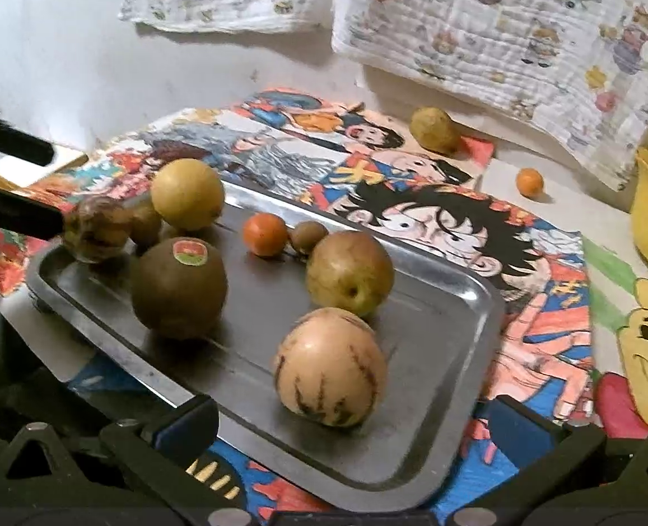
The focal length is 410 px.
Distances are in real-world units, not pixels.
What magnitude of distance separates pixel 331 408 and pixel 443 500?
0.209 feet

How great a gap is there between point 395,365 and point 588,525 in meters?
0.192

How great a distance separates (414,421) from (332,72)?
539mm

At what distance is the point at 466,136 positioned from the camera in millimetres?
537

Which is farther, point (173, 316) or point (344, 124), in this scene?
point (344, 124)

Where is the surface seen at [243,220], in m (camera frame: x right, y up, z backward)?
(-0.067, 0.035, -0.341)

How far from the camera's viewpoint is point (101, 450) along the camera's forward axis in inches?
2.86

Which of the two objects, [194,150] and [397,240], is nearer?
[397,240]

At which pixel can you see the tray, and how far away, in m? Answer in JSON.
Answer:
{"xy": [483, 304], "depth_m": 0.269}

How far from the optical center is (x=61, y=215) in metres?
0.190

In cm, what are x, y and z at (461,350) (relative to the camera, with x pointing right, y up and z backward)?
(8.3, -5.2, -23.9)

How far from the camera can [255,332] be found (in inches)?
9.59

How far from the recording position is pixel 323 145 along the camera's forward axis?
492mm

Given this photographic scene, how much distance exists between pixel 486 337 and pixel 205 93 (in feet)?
2.276

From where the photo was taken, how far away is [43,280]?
0.814 feet

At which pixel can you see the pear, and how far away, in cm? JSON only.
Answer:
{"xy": [436, 129], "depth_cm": 49.2}

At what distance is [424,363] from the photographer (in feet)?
0.765

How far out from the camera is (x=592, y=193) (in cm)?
47.4

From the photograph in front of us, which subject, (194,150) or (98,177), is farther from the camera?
(194,150)
